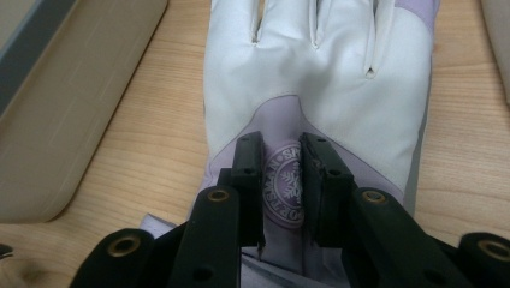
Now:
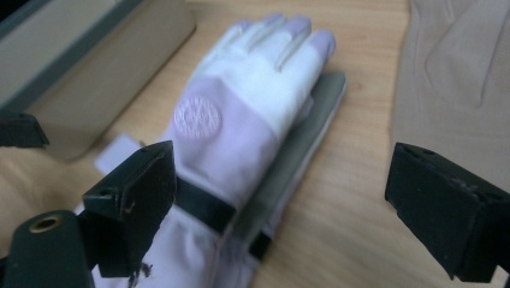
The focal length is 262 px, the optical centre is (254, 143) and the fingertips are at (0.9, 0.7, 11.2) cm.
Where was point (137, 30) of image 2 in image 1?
[98, 15]
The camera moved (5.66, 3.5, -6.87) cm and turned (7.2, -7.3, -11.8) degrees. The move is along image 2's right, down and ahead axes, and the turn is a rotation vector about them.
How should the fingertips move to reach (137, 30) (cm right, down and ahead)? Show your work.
Same point in image 1: (98, 15)
Lens distortion: small
Without the rotation = (98, 15) rotated by (-7.2, 7.3, 11.8) degrees = (169, 37)
Disparity in x = 169 - 137 = 32 px
Pixels from centre = 169 - 254 = -85 px
Depth = (focal length × move right - pixels from centre × move ahead) / disparity = (262 × 5.66 - (-85) × (-6.87)) / 32 = (1482.92 - 583.95) / 32 = 898.97 / 32 = 28.1 cm
Right of the camera ≈ -12.6 cm
Down from the camera ≈ -12.2 cm
Offset = (right, down, depth) - fingertips = (-12.6, -12.2, 28.1) - (0.9, 0.7, 11.2) = (-13.5, -12.9, 16.9) cm
Between the fingers? no
